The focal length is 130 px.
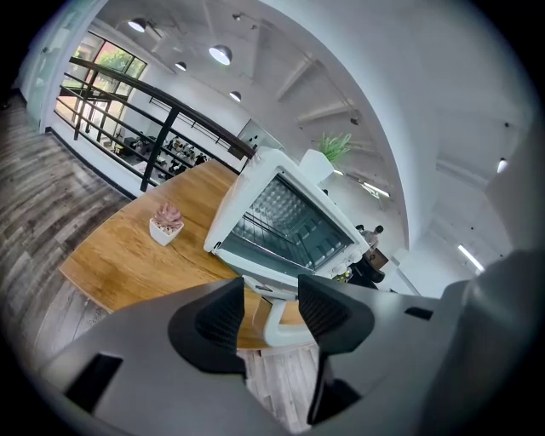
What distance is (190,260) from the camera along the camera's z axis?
0.240 metres

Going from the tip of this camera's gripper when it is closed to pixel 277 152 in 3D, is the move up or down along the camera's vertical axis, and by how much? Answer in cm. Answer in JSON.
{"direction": "up", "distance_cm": 14.8}

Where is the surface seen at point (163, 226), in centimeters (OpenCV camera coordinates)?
(-19.9, 2.1, 19.9)

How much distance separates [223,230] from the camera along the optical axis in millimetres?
243

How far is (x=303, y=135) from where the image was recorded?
5.255 m

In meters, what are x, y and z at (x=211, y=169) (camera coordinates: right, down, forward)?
(-0.352, -0.276, 0.699)

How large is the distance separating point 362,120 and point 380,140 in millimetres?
719

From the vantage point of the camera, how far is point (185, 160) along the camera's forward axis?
952 mm

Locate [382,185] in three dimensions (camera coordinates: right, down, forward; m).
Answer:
(4.138, -1.125, 3.820)

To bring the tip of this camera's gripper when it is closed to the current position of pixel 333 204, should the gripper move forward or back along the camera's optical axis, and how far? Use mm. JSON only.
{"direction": "forward", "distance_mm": 136}

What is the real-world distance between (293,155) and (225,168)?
5726 mm

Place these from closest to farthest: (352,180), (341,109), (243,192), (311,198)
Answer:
(243,192)
(311,198)
(341,109)
(352,180)

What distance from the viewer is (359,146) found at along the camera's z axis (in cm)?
345.0

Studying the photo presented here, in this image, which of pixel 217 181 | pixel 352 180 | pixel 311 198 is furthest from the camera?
pixel 352 180

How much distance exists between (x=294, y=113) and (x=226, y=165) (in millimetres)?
5302

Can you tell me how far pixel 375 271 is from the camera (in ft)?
2.465

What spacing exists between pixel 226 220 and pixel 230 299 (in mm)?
175

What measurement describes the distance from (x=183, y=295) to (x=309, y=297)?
3.18 inches

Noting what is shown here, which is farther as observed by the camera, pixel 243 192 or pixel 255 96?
pixel 255 96

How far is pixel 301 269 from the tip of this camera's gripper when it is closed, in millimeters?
340

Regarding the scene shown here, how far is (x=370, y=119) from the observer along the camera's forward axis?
2199 millimetres

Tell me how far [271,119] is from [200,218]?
6030 millimetres

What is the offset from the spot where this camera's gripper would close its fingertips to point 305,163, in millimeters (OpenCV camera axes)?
(57, -153, 120)

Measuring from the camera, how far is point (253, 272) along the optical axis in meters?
0.306

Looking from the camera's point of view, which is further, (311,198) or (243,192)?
(311,198)

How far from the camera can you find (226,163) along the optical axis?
39.16 inches

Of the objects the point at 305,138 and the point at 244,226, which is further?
the point at 305,138
